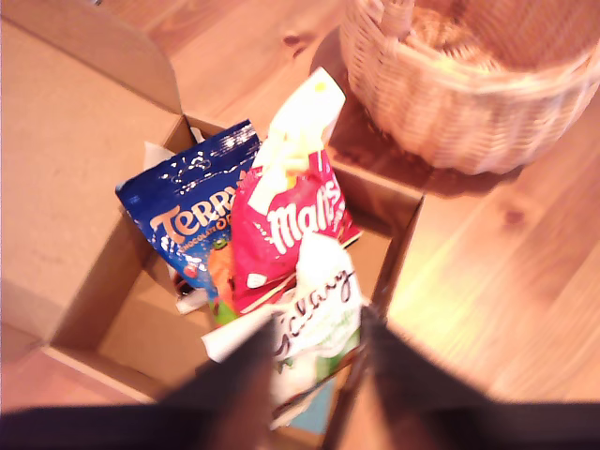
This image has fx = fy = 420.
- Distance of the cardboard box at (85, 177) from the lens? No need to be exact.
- about 31 centimeters
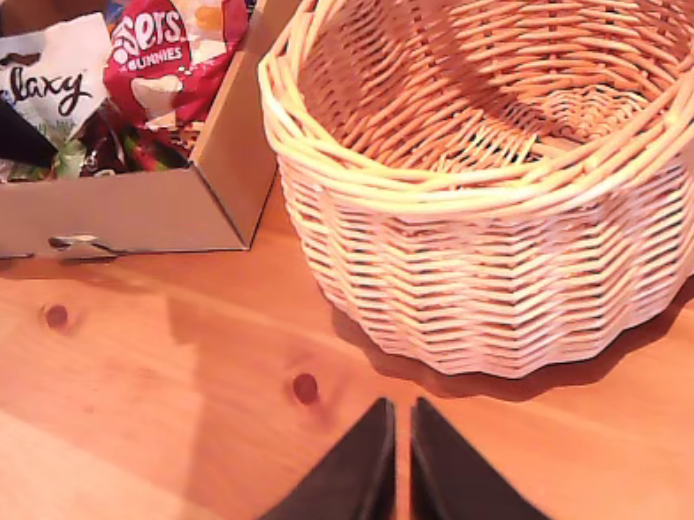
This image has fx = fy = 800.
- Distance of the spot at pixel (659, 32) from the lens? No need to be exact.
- about 37 centimeters
